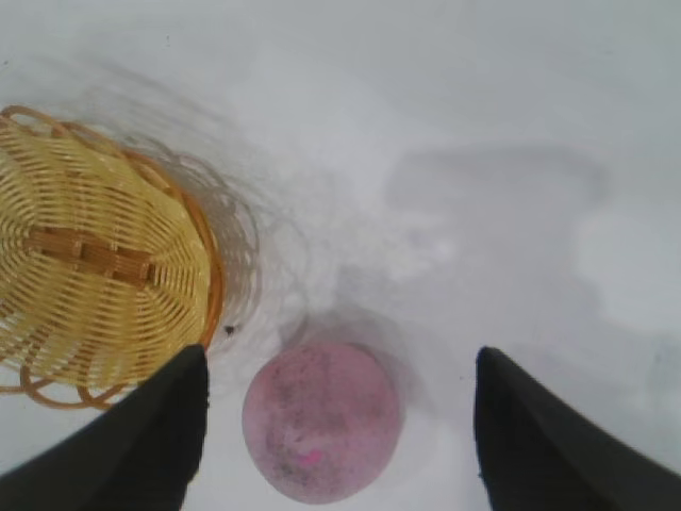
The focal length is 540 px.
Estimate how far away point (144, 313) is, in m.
0.26
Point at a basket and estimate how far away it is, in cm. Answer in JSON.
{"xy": [101, 267], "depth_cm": 26.3}
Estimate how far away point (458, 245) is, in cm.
22.9
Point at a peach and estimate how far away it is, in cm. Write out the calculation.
Position in the image: (321, 421)
Endpoints: (259, 472), (385, 368)
Size in the image = √((385 - 259)² + (472 - 368)²) = 163 px
Physical size ≈ 6.4 cm
Distance from the camera = focal length × physical size / size in the image = 540 × 6.4 / 163 = 21.2 cm
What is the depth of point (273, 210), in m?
0.25
